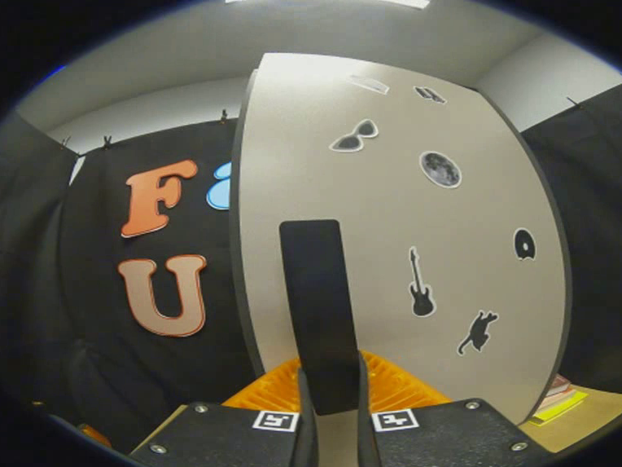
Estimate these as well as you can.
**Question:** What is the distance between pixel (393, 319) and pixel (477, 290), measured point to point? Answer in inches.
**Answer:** Around 3.2 in, point to point.

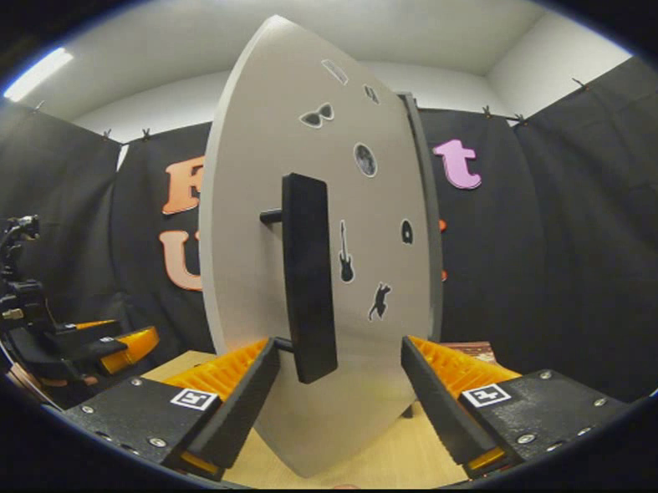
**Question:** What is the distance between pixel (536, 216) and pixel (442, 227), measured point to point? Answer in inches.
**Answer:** Around 16.7 in, point to point.

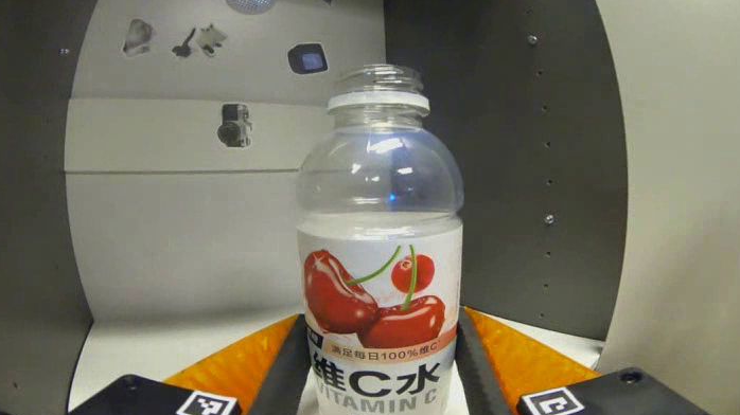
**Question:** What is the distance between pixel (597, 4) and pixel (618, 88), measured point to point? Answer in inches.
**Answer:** Around 2.9 in, point to point.

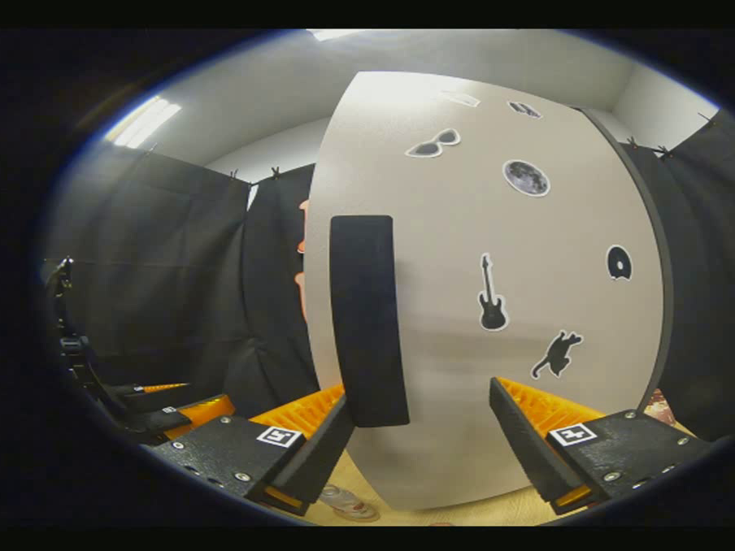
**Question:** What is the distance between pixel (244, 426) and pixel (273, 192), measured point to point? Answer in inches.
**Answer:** Around 32.9 in, point to point.

